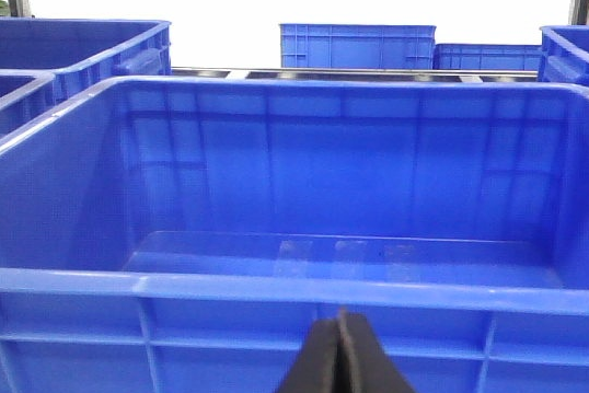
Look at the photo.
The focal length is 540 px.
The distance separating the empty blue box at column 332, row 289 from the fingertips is 3.8 inches.
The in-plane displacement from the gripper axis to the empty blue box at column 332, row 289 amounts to 0.1 inches to the left and 1.3 inches down.
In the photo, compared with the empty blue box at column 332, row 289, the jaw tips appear lower.
